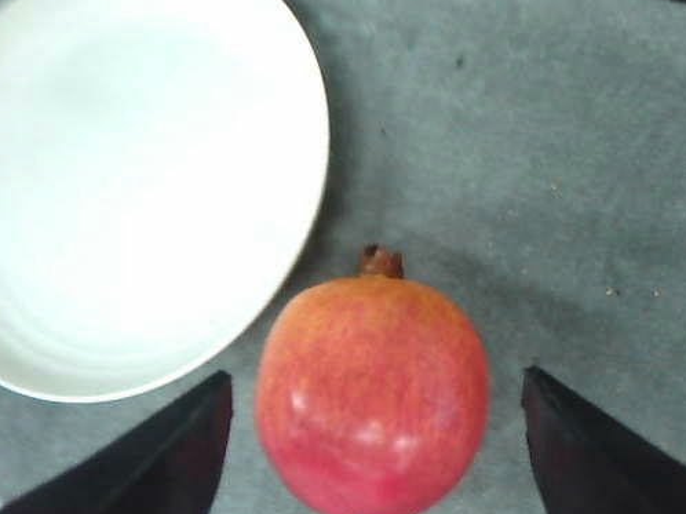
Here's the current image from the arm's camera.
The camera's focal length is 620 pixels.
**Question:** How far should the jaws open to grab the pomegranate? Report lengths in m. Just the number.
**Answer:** 0.075

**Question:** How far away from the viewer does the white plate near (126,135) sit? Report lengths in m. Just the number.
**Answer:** 0.292

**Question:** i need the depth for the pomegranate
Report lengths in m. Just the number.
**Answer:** 0.174

